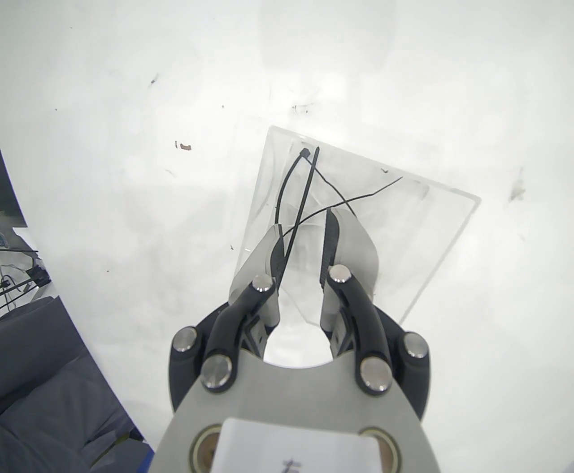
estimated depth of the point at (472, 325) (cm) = 16
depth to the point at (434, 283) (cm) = 15
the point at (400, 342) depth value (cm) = 6
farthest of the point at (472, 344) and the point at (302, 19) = point at (472, 344)
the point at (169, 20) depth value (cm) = 11
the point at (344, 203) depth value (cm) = 14
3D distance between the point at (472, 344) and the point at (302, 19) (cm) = 25
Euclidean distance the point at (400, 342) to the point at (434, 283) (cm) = 10
